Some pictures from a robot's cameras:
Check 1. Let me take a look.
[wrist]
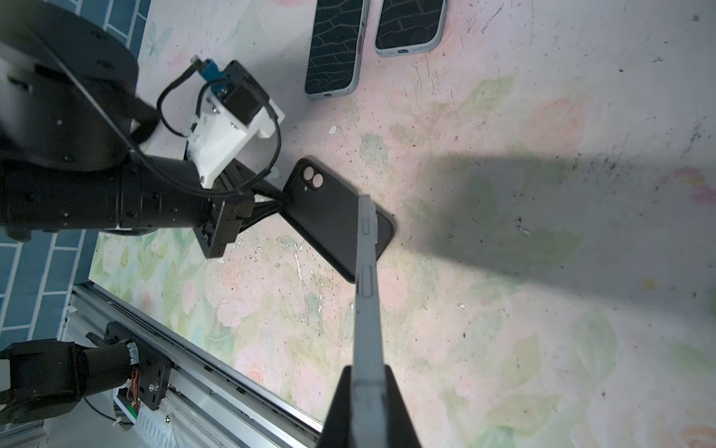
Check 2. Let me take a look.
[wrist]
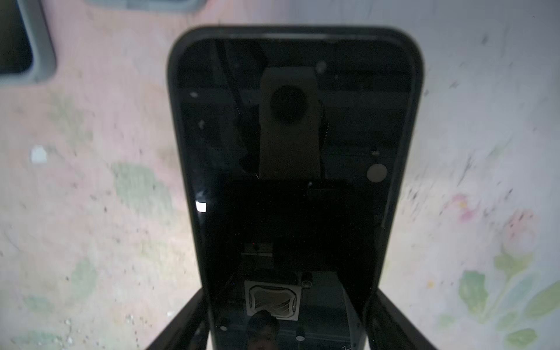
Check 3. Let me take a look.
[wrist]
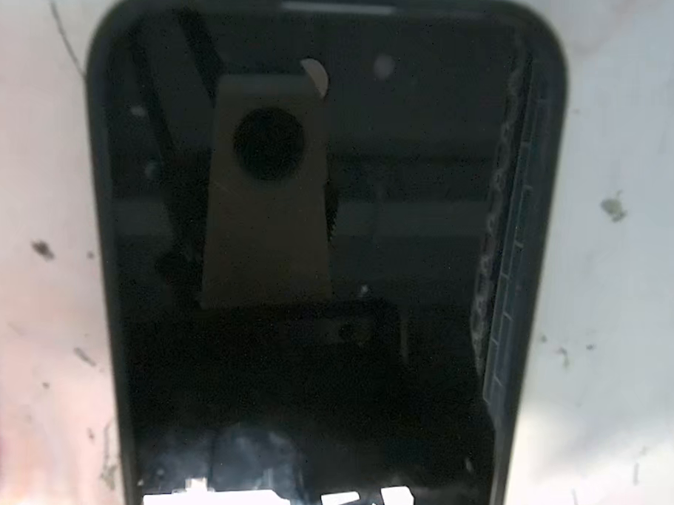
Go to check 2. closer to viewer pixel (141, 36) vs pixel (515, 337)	pixel (141, 36)
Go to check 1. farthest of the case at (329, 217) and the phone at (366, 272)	the case
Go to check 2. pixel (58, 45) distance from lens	4.5 inches
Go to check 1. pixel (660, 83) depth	7.3 inches
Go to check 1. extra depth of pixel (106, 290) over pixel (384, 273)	9.7 inches
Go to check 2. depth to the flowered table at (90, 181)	5.3 inches
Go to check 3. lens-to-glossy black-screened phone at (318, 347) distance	3.7 inches
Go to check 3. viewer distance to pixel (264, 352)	3.6 inches
